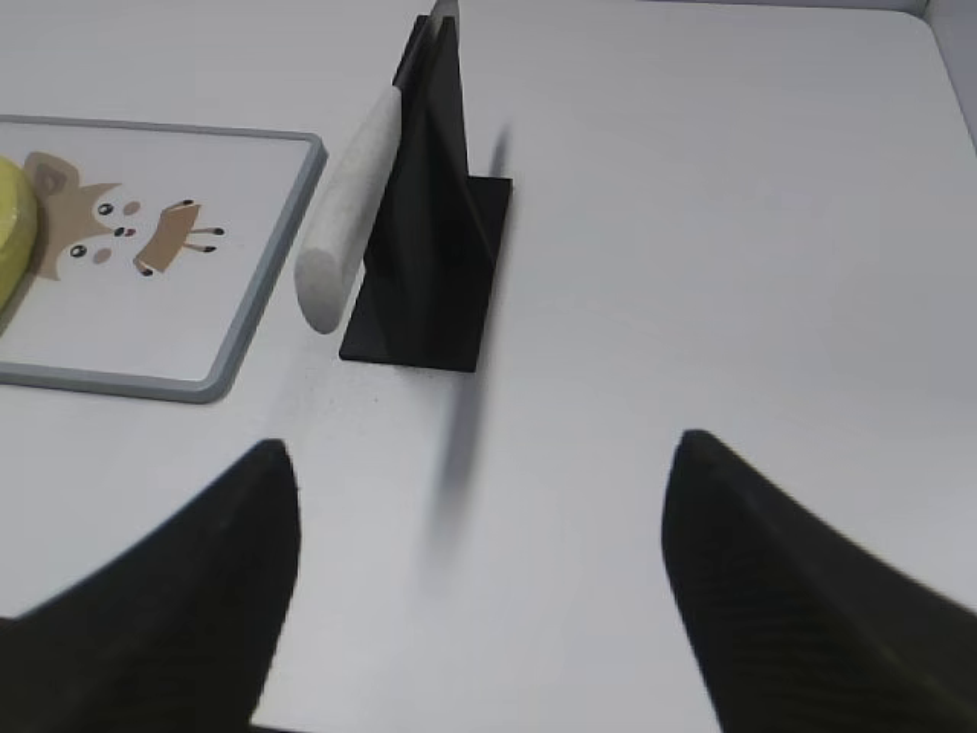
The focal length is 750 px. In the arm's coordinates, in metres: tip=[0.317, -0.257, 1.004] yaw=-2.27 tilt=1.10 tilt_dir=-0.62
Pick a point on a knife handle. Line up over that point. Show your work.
Knife handle: pixel (344, 229)
Spot straight below the gripper: below the image
Offset right in the image ~ -0.061 m
Offset up in the image ~ 0.152 m
Image right, in the arm's axes = (cos(yaw), sin(yaw)) = (cos(-2.27), sin(-2.27)) = (-0.644, -0.765)
Image up, in the arm's axes = (-sin(yaw), cos(yaw)) = (0.765, -0.644)
Move = offset right * image right + offset up * image up = -0.061 * (-0.644, -0.765) + 0.152 * (0.765, -0.644) = (0.156, -0.051) m
New position = tip + move = (0.317, -0.257) + (0.156, -0.051) = (0.473, -0.308) m
Distance to move = sqrt(0.156**2 + (-0.051)**2) = 0.164 m
Lined up to begin with (within 0.02 m)? 0.164 >= 0.02, so no
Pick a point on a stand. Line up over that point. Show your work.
Stand: pixel (435, 229)
Spot straight below the gripper: below the image
Offset right in the image ~ -0.047 m
Offset up in the image ~ 0.250 m
Image right, in the arm's axes = (cos(yaw), sin(yaw)) = (cos(-2.27), sin(-2.27)) = (-0.644, -0.765)
Image up, in the arm's axes = (-sin(yaw), cos(yaw)) = (0.765, -0.644)
Move = offset right * image right + offset up * image up = -0.047 * (-0.644, -0.765) + 0.250 * (0.765, -0.644) = (0.222, -0.125) m
New position = tip + move = (0.317, -0.257) + (0.222, -0.125) = (0.539, -0.382) m
Distance to move = sqrt(0.222**2 + (-0.125)**2) = 0.255 m
Lined up to begin with (within 0.02 m)? 0.255 >= 0.02, so no
